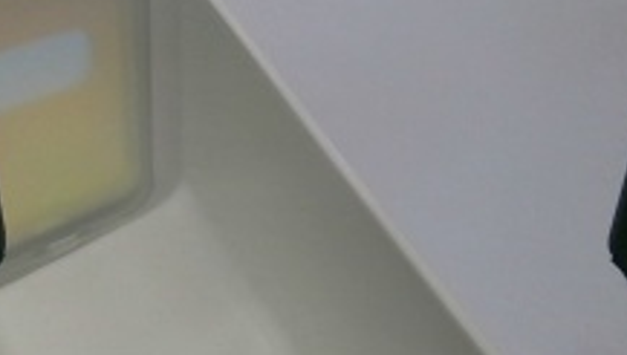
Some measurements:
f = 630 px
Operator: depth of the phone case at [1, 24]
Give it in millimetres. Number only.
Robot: 162
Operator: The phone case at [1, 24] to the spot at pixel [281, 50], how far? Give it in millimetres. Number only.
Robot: 153
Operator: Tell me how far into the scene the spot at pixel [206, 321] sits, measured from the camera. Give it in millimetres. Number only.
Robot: 214
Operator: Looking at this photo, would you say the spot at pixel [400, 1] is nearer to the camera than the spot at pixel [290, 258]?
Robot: No
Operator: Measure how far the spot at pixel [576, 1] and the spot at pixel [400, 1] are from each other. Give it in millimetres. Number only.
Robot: 108
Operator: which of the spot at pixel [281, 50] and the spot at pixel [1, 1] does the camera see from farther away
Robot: spot at pixel [281, 50]
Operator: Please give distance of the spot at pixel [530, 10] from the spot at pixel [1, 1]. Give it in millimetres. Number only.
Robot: 283
